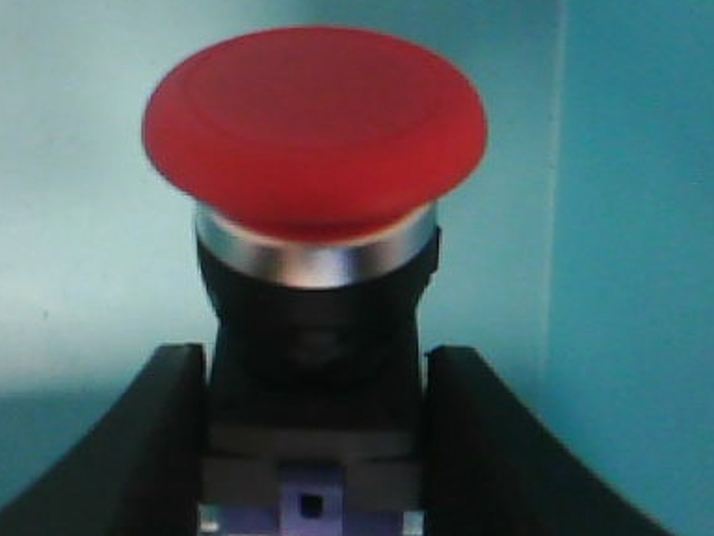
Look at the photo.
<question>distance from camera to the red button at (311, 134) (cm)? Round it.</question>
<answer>It's about 10 cm away.</answer>
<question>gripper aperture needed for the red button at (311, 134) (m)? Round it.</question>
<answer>My estimate is 0.04 m.</answer>
